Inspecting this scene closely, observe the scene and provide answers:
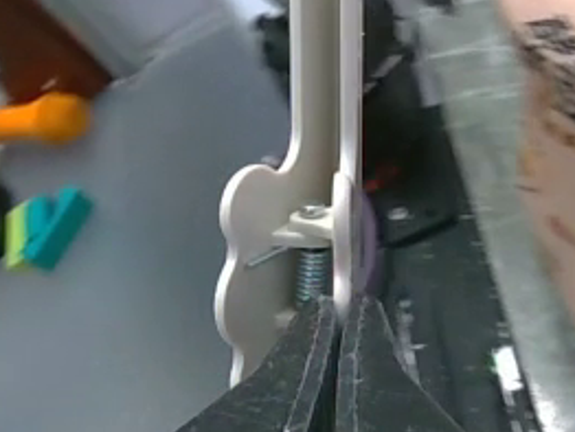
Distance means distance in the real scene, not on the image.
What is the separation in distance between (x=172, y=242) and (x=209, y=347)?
12.2 centimetres

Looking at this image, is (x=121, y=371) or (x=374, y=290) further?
(x=121, y=371)

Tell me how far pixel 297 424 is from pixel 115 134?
2.612 ft

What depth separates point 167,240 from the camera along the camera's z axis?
72.7 centimetres

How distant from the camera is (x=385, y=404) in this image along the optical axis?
0.095 m

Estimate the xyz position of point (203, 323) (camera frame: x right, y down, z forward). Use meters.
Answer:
(-0.061, 0.080, 0.649)

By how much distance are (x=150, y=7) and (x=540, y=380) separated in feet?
1.895

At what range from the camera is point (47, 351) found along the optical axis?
2.395 feet

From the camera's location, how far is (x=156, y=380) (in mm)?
642

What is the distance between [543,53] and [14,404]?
20.85 inches

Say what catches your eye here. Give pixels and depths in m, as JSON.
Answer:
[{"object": "clip", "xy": [325, 62], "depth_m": 0.170}]

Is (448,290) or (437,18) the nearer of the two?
(448,290)

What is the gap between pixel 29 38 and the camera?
872mm

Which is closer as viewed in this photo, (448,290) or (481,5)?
(448,290)

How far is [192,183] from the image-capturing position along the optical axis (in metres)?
0.752

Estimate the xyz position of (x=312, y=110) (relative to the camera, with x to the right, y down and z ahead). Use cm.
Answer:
(0.5, -2.1, 17.4)

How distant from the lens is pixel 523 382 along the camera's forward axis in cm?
48.8

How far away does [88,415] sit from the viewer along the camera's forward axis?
66.1 centimetres
